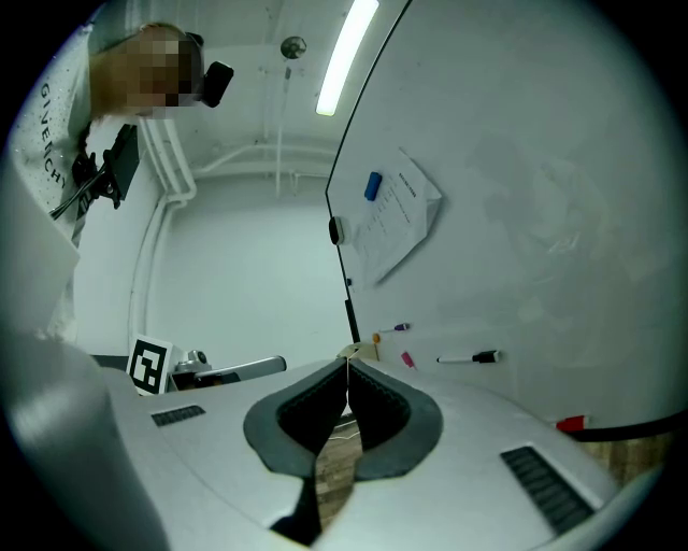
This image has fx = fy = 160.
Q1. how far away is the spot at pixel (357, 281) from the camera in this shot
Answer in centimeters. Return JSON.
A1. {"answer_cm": 57.8}

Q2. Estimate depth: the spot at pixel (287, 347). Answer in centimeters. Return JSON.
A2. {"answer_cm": 173.0}

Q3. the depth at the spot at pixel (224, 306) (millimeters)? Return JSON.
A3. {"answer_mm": 1607}

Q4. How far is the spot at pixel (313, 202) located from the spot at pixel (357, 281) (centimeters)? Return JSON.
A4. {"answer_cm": 228.8}

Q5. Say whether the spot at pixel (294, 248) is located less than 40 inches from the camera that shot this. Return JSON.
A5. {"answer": false}

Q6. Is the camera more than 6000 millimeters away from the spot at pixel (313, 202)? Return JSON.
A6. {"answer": false}

